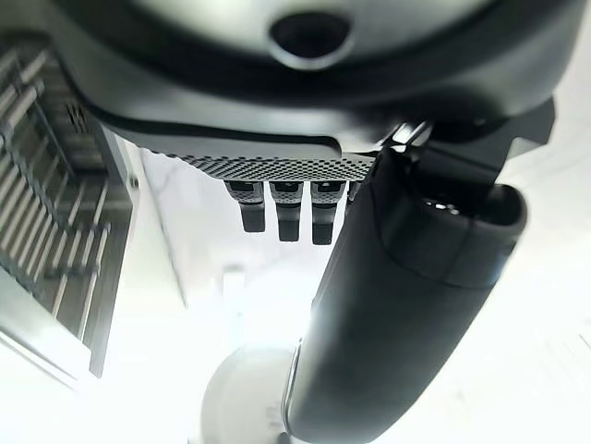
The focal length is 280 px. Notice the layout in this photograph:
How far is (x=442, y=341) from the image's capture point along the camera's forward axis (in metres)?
0.06

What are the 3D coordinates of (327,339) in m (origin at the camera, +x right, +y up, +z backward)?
(0.004, -0.026, -0.069)

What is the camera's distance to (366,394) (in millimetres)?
72

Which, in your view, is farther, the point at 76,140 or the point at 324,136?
the point at 76,140

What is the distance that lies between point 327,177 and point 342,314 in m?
0.06

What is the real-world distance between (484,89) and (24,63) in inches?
17.39

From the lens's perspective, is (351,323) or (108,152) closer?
(351,323)

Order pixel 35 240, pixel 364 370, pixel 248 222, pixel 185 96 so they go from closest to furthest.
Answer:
pixel 185 96, pixel 364 370, pixel 248 222, pixel 35 240

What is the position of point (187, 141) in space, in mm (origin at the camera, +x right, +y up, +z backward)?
(-27, 20, -61)

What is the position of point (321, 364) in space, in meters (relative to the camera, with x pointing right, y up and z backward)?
(0.003, -0.034, -0.073)

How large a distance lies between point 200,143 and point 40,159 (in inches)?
16.17

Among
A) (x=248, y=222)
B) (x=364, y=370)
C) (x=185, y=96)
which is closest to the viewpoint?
(x=185, y=96)

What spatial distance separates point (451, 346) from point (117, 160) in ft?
1.57

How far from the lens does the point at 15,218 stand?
280 mm

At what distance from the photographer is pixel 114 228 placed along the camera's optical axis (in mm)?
424

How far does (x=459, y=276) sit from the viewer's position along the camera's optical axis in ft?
0.17

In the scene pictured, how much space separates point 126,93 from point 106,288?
401mm

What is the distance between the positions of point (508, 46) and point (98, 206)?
0.50 meters

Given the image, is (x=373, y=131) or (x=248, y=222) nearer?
(x=373, y=131)

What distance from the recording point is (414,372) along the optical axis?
0.07m

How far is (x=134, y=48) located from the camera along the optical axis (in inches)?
1.64

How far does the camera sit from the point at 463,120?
0.05m

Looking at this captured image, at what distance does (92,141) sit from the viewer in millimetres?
374
